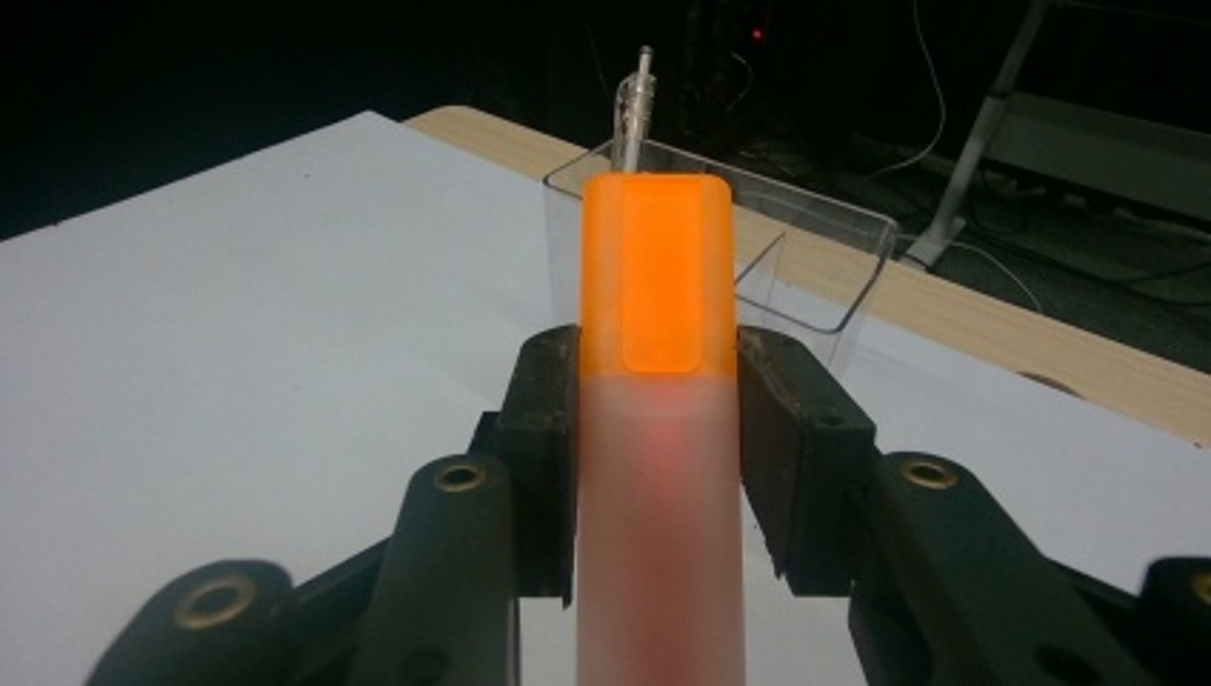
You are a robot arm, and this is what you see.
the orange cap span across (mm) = 23
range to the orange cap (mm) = 92
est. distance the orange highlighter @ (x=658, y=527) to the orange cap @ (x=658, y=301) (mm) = 32
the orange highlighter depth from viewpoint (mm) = 84
